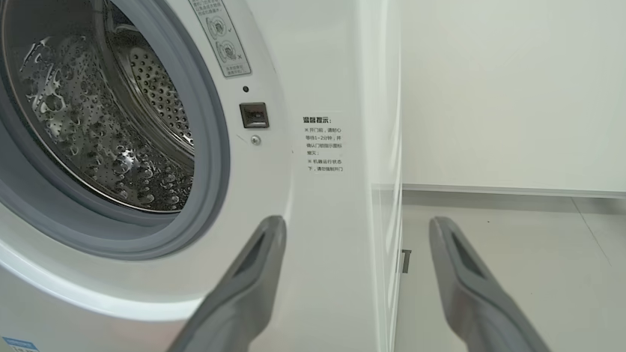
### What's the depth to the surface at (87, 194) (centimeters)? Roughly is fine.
48 centimeters

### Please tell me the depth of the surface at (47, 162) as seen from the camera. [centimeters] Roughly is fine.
47 centimeters

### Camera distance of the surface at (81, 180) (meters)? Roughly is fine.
0.49 meters

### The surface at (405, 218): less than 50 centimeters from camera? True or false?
false

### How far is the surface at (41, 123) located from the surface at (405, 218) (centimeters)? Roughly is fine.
76 centimeters

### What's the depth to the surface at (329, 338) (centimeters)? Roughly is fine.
38 centimeters

